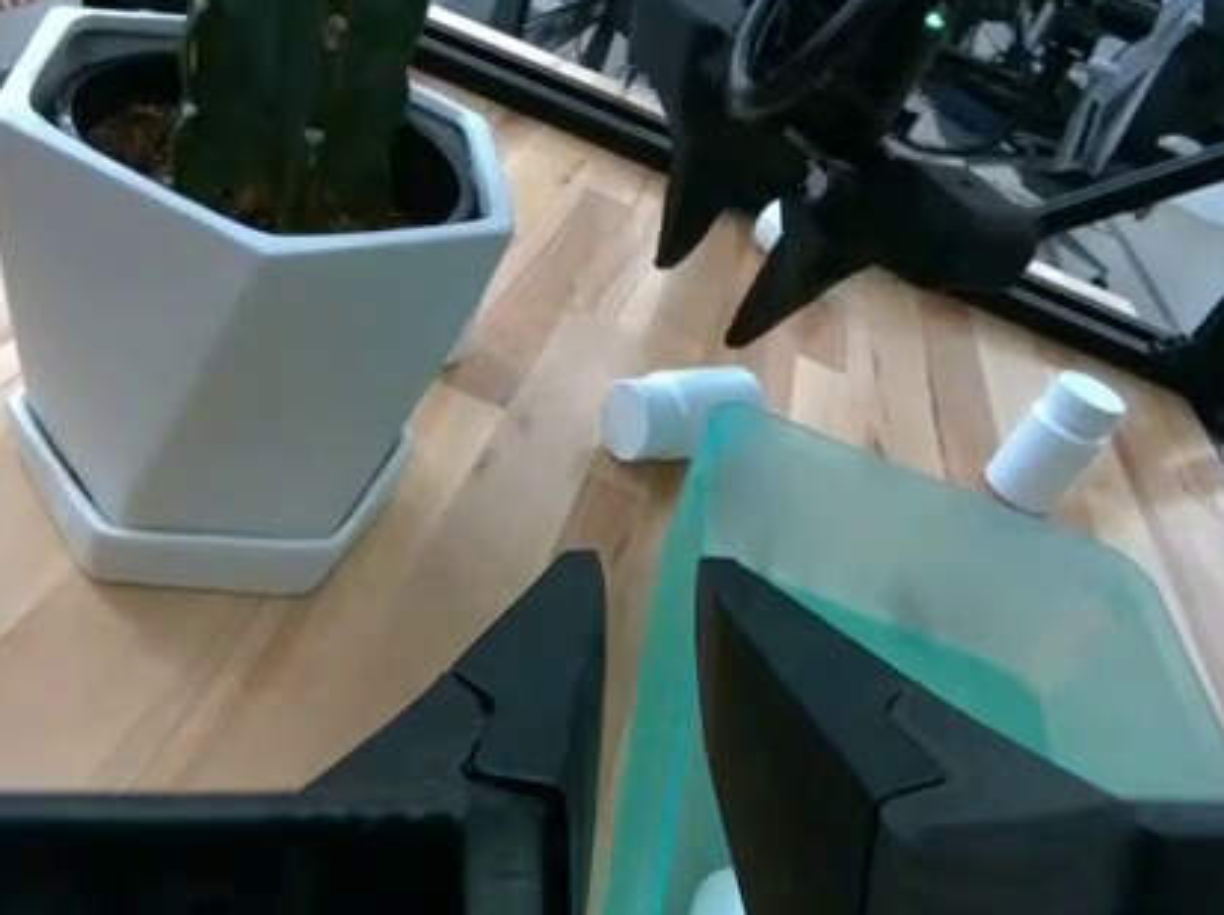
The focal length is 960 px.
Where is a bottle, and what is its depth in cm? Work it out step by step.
Position in the image: (1056, 442)
Opposite edges: (1024, 417), (1084, 466)
Apparent size = sqrt((1084 - 1024)**2 + (466 - 417)**2) = 77 px
Physical size ~ 3.8 cm
Depth = focal length * physical size / apparent size = 960 * 3.8 / 77 = 47.4 cm
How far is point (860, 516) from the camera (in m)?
0.377
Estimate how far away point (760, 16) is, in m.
0.281
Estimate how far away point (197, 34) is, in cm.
22.9
